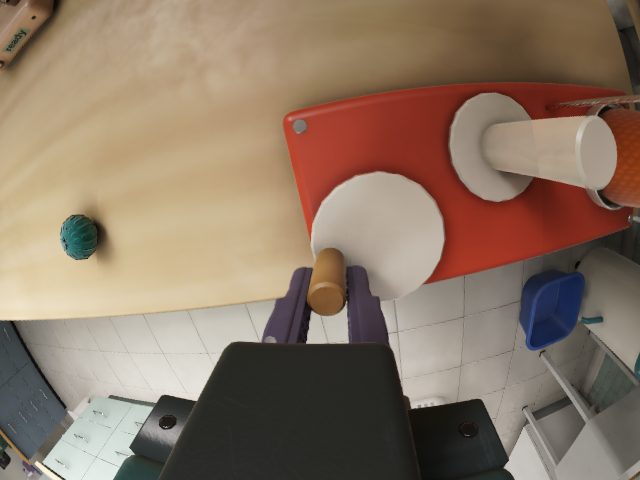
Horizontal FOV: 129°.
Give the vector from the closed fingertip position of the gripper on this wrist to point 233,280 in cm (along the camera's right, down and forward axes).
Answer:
(-8.0, 1.1, 6.5)

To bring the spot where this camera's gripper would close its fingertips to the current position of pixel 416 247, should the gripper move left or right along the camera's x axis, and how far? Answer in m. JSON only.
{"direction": "right", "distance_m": 0.053}

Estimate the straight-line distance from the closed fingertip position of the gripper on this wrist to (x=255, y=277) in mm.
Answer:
87

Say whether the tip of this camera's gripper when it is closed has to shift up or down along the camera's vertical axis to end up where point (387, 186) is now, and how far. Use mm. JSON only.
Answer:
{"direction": "up", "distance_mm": 54}

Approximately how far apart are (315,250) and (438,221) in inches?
3.02

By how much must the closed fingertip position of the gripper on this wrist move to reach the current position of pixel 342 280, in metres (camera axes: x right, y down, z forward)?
(0.005, -0.004, -0.034)

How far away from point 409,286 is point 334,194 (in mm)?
76

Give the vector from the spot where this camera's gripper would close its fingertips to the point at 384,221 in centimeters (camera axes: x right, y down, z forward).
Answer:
(3.2, -3.4, -0.4)

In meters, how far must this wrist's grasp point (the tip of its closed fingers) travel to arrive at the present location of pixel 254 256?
0.082

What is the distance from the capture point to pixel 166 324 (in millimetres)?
1225

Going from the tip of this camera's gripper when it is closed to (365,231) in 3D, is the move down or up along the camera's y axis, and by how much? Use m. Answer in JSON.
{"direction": "up", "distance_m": 0.028}

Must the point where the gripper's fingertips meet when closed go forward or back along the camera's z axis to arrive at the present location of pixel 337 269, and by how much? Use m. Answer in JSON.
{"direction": "back", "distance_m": 0.027}

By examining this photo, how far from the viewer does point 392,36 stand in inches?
6.50

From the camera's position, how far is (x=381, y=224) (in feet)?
0.537

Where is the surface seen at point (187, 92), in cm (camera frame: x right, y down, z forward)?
(-10.5, -11.7, 18.7)

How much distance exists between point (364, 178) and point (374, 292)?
72 mm

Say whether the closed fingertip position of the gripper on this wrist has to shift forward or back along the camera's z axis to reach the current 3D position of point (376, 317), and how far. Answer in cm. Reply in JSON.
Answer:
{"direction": "back", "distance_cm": 5.8}

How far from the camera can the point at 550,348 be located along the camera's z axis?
1.130 metres

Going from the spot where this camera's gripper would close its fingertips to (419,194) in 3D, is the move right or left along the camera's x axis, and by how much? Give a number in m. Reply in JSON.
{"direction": "right", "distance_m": 0.052}

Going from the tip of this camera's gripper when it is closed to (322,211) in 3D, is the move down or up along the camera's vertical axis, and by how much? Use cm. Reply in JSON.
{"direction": "up", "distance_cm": 4.0}
